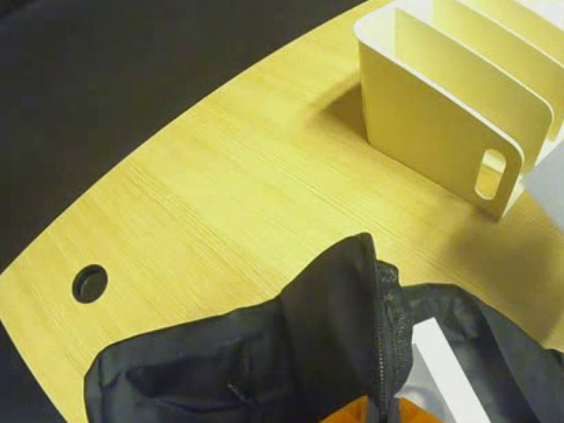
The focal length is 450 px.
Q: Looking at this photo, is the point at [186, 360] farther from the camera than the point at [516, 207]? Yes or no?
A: no
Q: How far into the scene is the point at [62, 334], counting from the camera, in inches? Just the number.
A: 18.8
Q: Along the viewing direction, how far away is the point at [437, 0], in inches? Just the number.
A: 19.4
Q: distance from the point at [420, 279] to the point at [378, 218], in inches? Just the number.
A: 3.9
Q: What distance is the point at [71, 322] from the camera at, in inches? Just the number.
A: 19.1
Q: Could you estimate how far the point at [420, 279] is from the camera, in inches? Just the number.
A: 17.7
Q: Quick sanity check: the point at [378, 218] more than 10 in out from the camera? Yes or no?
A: yes
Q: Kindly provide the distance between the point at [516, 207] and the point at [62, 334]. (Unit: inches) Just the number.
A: 23.3
